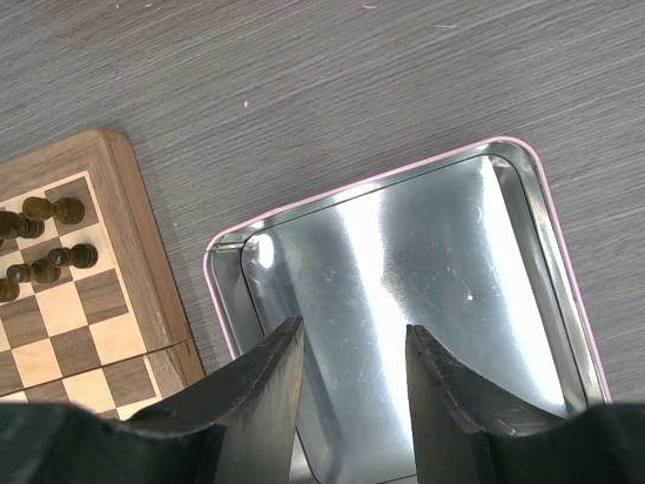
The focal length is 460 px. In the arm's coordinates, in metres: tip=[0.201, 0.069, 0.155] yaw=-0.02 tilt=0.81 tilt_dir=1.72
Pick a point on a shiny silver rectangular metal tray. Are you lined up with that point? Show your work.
Shiny silver rectangular metal tray: pixel (447, 242)
Going straight down, the gripper lands at: (395, 288)
Offset right in the image ≈ 0.031 m
Offset up in the image ≈ 0.029 m
Image right, in the arm's axes = (cos(yaw), sin(yaw)) = (cos(-0.02), sin(-0.02)) = (1.000, -0.020)
Image up, in the arm's axes = (-sin(yaw), cos(yaw)) = (0.020, 1.000)
Move = offset right × image right + offset up × image up = 0.031 × (1.000, -0.020) + 0.029 × (0.020, 1.000) = (0.032, 0.028) m
Goal = tip + move = (0.201, 0.069) + (0.032, 0.028) = (0.233, 0.097) m
Length of the move = √(0.032² + 0.028²) = 0.043 m
Lined up (within 0.02 m)? 0.043 ≥ 0.02, so no
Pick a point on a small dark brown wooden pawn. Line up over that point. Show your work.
Small dark brown wooden pawn: pixel (39, 271)
Going straight down, the gripper lands at: (395, 288)
Offset right in the image ≈ -0.222 m
Offset up in the image ≈ 0.009 m
Image right, in the arm's axes = (cos(yaw), sin(yaw)) = (cos(-0.02), sin(-0.02)) = (1.000, -0.020)
Image up, in the arm's axes = (-sin(yaw), cos(yaw)) = (0.020, 1.000)
Move = offset right × image right + offset up × image up = -0.222 × (1.000, -0.020) + 0.009 × (0.020, 1.000) = (-0.222, 0.013) m
Goal = tip + move = (0.201, 0.069) + (-0.222, 0.013) = (-0.021, 0.082) m
Length of the move = √((-0.222)² + 0.013²) = 0.222 m
Already lined up (within 0.02 m)? 0.222 ≥ 0.02, so no
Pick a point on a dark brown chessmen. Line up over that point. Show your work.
Dark brown chessmen: pixel (68, 210)
Going straight down, the gripper lands at: (395, 288)
Offset right in the image ≈ -0.198 m
Offset up in the image ≈ 0.047 m
Image right, in the arm's axes = (cos(yaw), sin(yaw)) = (cos(-0.02), sin(-0.02)) = (1.000, -0.020)
Image up, in the arm's axes = (-sin(yaw), cos(yaw)) = (0.020, 1.000)
Move = offset right × image right + offset up × image up = -0.198 × (1.000, -0.020) + 0.047 × (0.020, 1.000) = (-0.197, 0.051) m
Goal = tip + move = (0.201, 0.069) + (-0.197, 0.051) = (0.004, 0.120) m
Length of the move = √((-0.197)² + 0.051²) = 0.203 m
Already lined up (within 0.02 m)? 0.203 ≥ 0.02, so no
